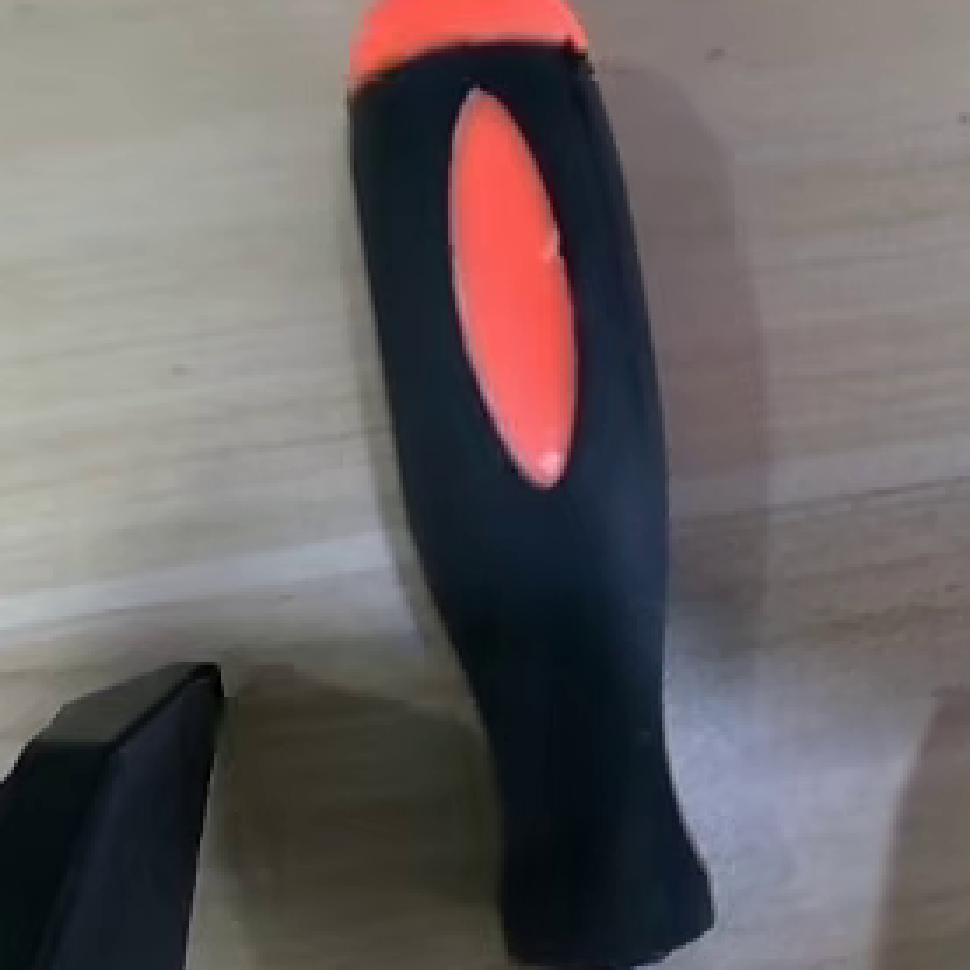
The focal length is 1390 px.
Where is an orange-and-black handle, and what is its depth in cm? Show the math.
Position in the image: (499, 236)
Edge pixels: (402, 490), (662, 448)
Size in pixels = sqrt((662 - 402)^2 + (490 - 448)^2) = 263 px
True size: about 2.4 cm
Depth = focal length * true size / size in pixels = 1390 * 2.4 / 263 = 12.7 cm
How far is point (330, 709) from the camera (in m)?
0.130
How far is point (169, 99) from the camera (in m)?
0.134
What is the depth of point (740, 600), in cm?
13.2
